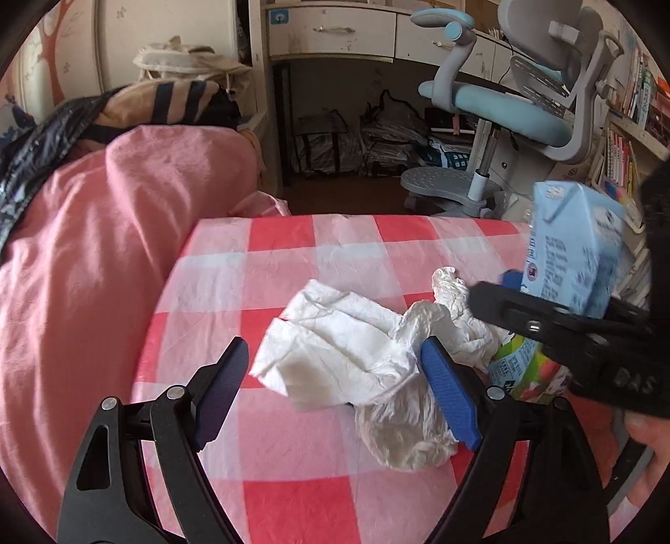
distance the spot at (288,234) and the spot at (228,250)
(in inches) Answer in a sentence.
In the real scene, the spot at (288,234) and the spot at (228,250) are separated by 2.1 in, point to point.
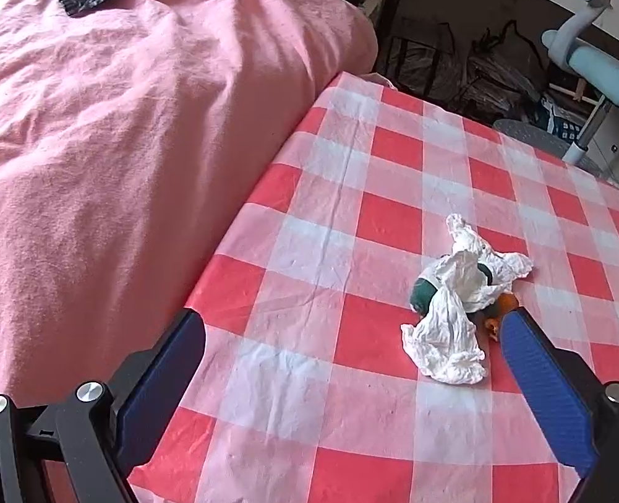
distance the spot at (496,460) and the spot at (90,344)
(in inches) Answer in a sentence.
In the real scene, the spot at (496,460) and the spot at (90,344) are separated by 10.0 in, point to point.
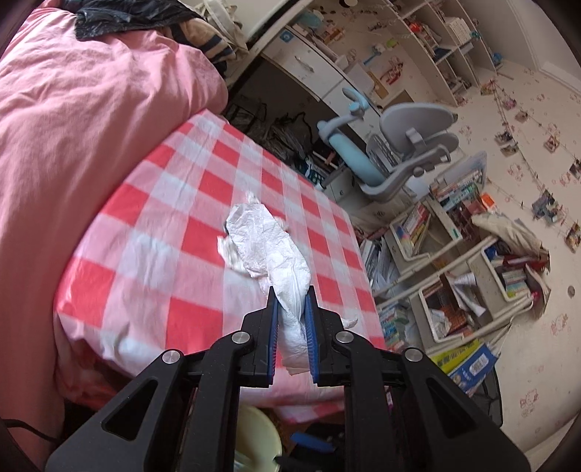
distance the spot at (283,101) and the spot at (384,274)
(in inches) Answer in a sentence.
In the real scene, the spot at (283,101) and the spot at (384,274) are separated by 54.6 in, point to point.
